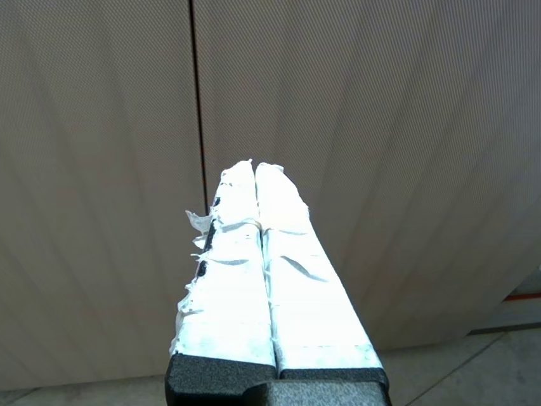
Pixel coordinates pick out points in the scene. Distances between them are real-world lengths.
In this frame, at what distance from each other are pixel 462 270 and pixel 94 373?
563 millimetres

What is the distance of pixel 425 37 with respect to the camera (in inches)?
10.93

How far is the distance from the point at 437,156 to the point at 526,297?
521 millimetres

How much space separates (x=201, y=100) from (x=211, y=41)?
0.140ft

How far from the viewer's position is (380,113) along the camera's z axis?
0.319 m

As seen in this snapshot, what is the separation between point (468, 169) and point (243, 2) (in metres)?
0.261

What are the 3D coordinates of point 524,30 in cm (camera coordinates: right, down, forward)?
(16.4, -11.2, 29.0)

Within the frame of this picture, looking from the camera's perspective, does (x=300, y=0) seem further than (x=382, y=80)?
No

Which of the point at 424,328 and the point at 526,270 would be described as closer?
the point at 526,270

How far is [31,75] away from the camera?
0.790ft

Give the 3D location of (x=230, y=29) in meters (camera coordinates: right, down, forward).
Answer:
(-0.024, -0.103, 0.245)

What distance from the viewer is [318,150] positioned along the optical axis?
0.336m

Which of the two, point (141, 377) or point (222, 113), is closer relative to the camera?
point (222, 113)

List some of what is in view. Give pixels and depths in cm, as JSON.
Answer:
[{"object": "ribbed door", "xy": [4, 160], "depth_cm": 28.5}]

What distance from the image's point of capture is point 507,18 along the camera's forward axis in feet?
0.917

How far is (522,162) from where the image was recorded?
399 millimetres

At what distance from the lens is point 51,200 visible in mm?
324

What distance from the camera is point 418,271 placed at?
53.4cm
